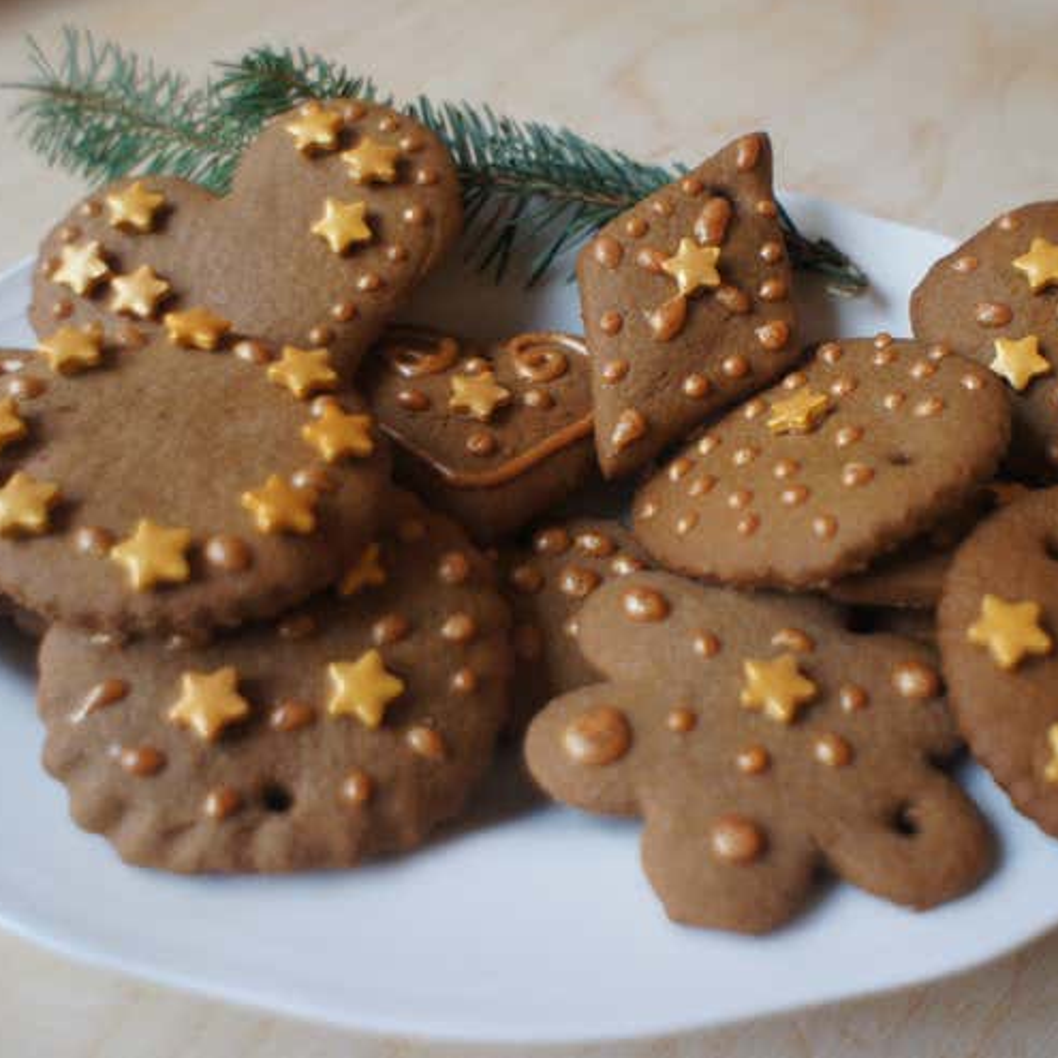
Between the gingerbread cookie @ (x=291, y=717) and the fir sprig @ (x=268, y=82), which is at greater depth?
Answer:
The more distant is the fir sprig.
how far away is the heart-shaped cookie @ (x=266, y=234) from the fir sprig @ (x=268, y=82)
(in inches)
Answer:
1.3 inches
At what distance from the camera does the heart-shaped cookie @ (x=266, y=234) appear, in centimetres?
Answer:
Estimated at 28.9 centimetres.
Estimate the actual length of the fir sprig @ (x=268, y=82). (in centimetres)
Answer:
Best guess, 15.0 centimetres.
